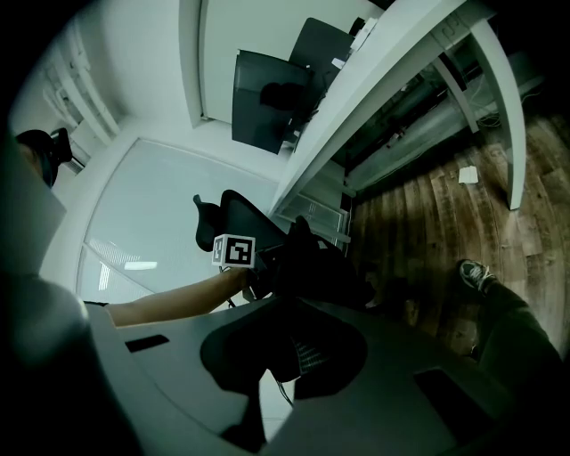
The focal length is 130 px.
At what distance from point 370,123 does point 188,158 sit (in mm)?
2028

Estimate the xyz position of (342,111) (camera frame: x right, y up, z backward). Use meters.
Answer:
(0.123, 0.259, -0.224)

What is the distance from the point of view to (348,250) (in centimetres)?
122.2

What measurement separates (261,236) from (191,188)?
846 mm

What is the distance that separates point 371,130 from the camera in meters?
1.232

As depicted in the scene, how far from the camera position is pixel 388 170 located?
956 mm

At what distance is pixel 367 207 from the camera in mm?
1156

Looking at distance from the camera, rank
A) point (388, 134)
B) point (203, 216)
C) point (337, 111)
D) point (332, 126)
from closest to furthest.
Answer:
1. point (337, 111)
2. point (332, 126)
3. point (203, 216)
4. point (388, 134)

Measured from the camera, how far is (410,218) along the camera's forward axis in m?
0.704

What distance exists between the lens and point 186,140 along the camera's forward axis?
1.012 metres

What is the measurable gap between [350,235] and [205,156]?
1.610 m

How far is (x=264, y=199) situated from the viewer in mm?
1154

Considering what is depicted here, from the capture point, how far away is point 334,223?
138.7 centimetres

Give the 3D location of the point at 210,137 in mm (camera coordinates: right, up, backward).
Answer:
(-762, 934, -1093)

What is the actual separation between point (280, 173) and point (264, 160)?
203mm

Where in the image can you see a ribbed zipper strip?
(312, 356)

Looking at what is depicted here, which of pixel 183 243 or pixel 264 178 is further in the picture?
pixel 264 178

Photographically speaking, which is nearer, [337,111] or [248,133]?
[337,111]
